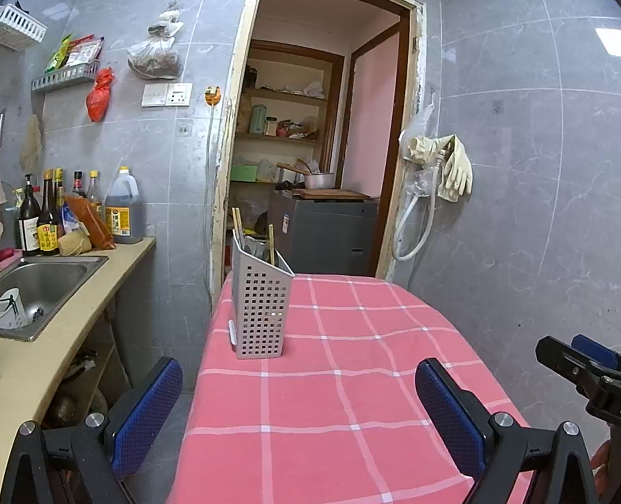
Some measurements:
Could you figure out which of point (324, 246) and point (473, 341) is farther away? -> point (324, 246)
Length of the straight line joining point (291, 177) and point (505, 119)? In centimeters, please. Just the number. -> 168.0
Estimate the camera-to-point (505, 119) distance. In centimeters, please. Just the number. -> 70.3
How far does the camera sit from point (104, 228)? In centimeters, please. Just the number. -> 68.0
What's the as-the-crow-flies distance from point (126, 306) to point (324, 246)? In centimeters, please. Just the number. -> 100.3
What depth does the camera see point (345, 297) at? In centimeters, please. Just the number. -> 62.6
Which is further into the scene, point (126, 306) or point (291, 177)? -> point (291, 177)
